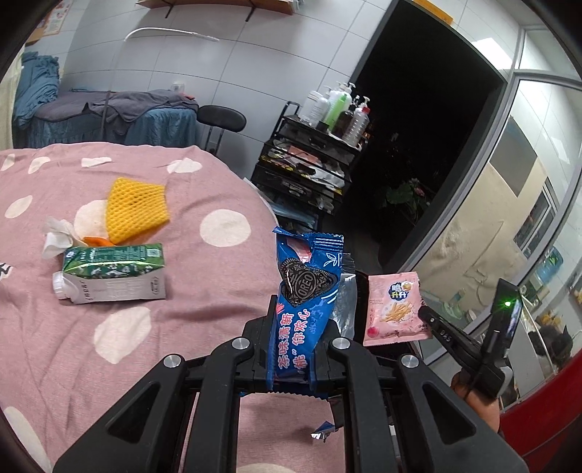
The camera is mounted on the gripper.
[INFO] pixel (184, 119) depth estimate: 93.0 cm.
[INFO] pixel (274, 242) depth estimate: 31.2 cm.
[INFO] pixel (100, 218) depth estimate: 21.6 cm.
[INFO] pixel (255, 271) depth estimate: 24.4 cm.
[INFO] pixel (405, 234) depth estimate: 183.5 cm.
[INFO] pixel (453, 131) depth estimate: 191.6 cm.
